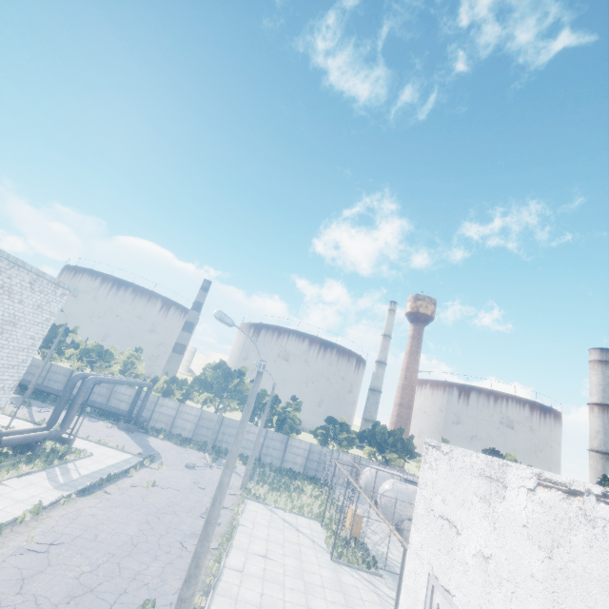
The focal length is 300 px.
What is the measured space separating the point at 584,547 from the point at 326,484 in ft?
117

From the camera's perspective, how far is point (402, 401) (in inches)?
2857

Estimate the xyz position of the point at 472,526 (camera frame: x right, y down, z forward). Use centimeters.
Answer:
(334, 442, 606)

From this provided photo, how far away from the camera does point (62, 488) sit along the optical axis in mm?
16734

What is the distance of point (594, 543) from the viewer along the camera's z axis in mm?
3893

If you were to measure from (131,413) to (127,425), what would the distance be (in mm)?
1432

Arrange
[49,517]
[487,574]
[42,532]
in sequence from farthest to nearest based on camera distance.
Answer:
[49,517]
[42,532]
[487,574]

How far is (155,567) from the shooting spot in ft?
41.6

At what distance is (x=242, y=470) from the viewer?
1228 inches

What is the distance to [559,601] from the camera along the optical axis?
4.09m

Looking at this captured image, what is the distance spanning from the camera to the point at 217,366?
137 ft

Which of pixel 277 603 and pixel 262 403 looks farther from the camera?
pixel 262 403

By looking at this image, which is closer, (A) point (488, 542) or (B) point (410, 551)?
(A) point (488, 542)

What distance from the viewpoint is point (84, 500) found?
16.2 m

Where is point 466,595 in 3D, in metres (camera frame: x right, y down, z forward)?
(3.03, 5.43, 5.69)

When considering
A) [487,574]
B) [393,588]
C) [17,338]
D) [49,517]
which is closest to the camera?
[487,574]

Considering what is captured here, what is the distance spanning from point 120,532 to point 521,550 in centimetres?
1688

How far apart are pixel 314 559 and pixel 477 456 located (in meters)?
16.1

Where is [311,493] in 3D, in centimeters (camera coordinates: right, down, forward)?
(68, 1804, 2908)

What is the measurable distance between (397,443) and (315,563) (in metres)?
27.9

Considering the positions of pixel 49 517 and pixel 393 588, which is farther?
pixel 393 588

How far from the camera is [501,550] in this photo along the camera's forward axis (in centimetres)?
522

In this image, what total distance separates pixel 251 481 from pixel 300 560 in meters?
12.4
